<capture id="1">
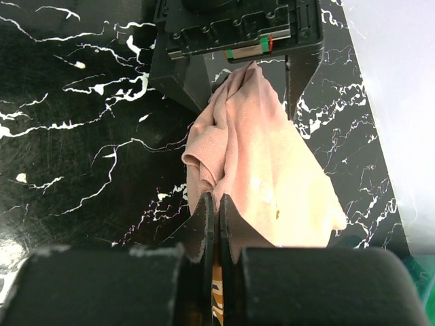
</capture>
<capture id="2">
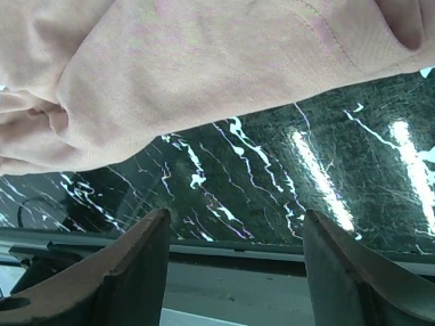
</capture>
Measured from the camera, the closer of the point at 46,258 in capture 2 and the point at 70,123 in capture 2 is the point at 70,123 in capture 2.
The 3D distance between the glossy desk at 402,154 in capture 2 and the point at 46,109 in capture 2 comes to 223 mm.
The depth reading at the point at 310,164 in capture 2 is 255 mm.
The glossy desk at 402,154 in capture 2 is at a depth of 217 mm.
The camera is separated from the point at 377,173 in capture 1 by 463 mm.
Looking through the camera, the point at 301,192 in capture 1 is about 274 mm away.
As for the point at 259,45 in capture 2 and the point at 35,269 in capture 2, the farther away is the point at 35,269 in capture 2.
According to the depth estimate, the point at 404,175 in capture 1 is 469 mm from the camera.
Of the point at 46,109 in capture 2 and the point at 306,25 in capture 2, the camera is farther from the point at 46,109 in capture 2.
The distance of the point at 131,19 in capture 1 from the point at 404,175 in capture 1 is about 493 mm.
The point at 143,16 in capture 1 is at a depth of 232 mm.
